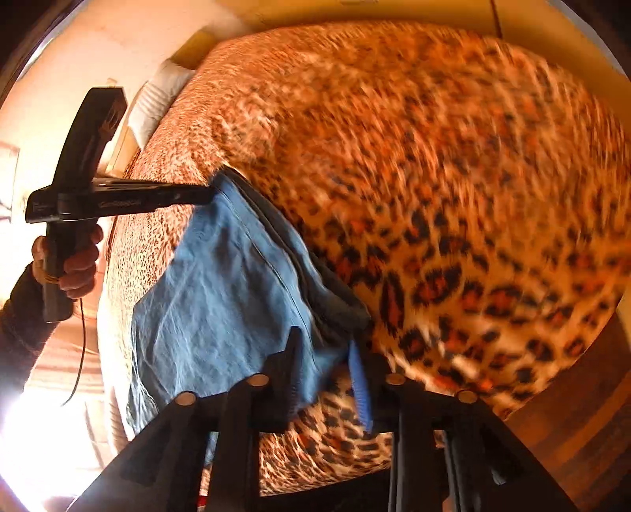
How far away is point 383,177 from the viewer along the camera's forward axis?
152 mm

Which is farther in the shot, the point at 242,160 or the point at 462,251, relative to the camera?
the point at 242,160

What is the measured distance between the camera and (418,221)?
135 mm

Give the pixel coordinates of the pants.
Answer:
(221, 284)

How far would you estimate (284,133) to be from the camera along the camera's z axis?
213 mm

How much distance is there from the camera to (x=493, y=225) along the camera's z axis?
11.1cm

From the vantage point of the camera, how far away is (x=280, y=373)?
0.079 meters

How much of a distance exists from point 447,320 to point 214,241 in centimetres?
20.0

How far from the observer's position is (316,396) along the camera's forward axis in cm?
14.2

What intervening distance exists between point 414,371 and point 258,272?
0.126 meters

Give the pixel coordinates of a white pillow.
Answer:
(158,102)

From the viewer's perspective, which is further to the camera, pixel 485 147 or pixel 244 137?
pixel 244 137

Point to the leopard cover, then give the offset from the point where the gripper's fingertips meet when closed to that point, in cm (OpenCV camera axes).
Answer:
(454, 197), offset (7.8, -8.0, -0.3)

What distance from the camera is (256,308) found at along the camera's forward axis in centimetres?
17.1

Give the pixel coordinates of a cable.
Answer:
[84, 340]

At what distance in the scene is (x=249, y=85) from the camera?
11.36 inches

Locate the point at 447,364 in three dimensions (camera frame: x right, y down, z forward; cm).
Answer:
(6.6, 5.1, 11.0)

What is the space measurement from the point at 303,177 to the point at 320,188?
0.023m

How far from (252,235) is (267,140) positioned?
0.117 m

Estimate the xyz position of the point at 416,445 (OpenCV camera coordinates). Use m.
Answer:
(0.024, 0.045, 0.046)

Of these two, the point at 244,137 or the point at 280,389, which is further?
the point at 244,137
